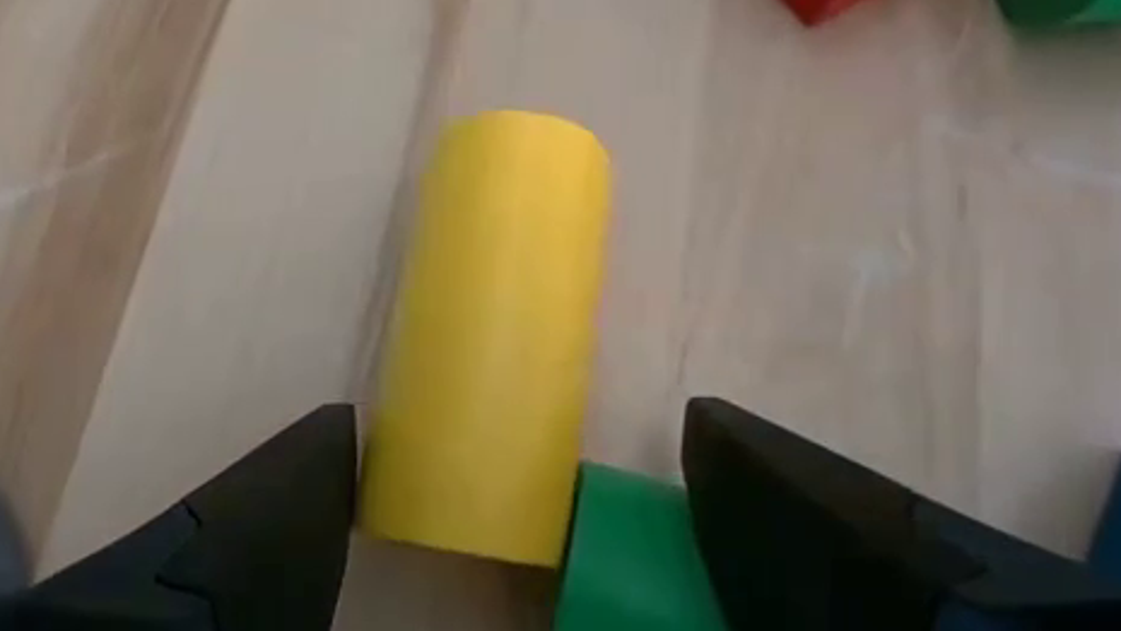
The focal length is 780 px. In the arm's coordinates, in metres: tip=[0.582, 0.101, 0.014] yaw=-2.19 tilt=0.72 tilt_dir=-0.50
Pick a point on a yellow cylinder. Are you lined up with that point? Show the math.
Yellow cylinder: at (488, 335)
Where the gripper would land if lowered straight down: (520, 435)
Error right in the picture ≈ -0.004 m
Error up in the picture ≈ 0.011 m
Picture right, in the arm's axes = (cos(yaw), sin(yaw)) = (cos(-2.19), sin(-2.19)) = (-0.580, -0.814)
Picture up, in the arm's axes = (-sin(yaw), cos(yaw)) = (0.814, -0.580)
Move = error right * picture right + error up * picture up = -0.004 * (-0.580, -0.814) + 0.011 * (0.814, -0.580) = (0.011, -0.003) m
New position = tip + move = (0.582, 0.101) + (0.011, -0.003) = (0.593, 0.098) m
Length of the move = sqrt(0.011^2 + (-0.003)^2) = 0.011 m
Lined up (within 0.02 m)? 0.011 < 0.02, so yes
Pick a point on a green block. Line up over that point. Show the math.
Green block: at (635, 603)
Where the gripper would land if lowered straight down: (520, 435)
Error right in the picture ≈ 0.013 m
Error up in the picture ≈ -0.022 m
Picture right, in the arm's axes = (cos(yaw), sin(yaw)) = (cos(-2.19), sin(-2.19)) = (-0.580, -0.814)
Picture up, in the arm's axes = (-sin(yaw), cos(yaw)) = (0.814, -0.580)
Move = error right * picture right + error up * picture up = 0.013 * (-0.580, -0.814) + (-0.022) * (0.814, -0.580) = (-0.025, 0.002) m
New position = tip + move = (0.582, 0.101) + (-0.025, 0.002) = (0.557, 0.103) m
Length of the move = sqrt((-0.025)^2 + 0.002^2) = 0.025 m
Lined up before moving (within 0.02 m)? 0.025 >= 0.02, so no
